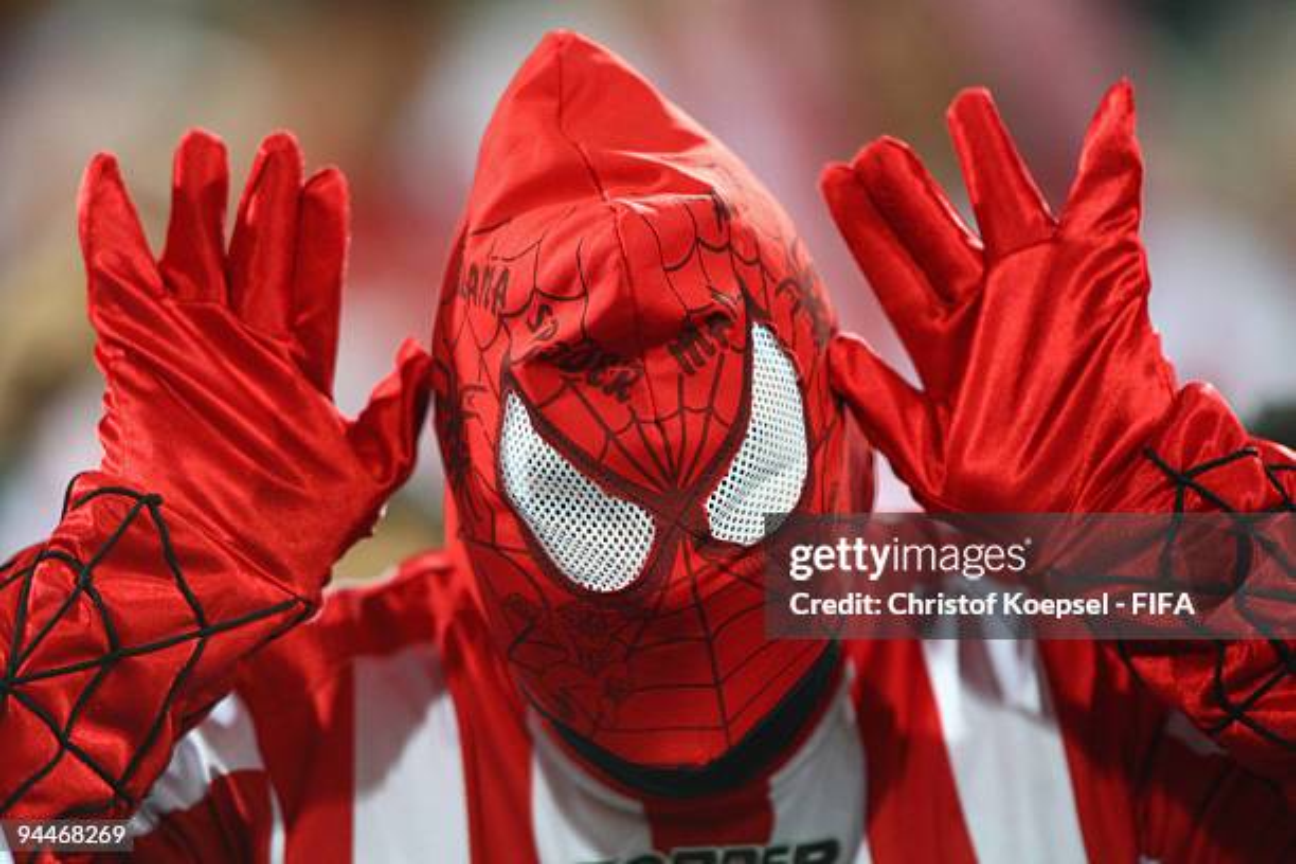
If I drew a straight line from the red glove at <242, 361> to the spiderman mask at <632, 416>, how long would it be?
18.6 cm
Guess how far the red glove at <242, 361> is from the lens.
96.0 cm
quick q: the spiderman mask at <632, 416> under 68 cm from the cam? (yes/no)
No
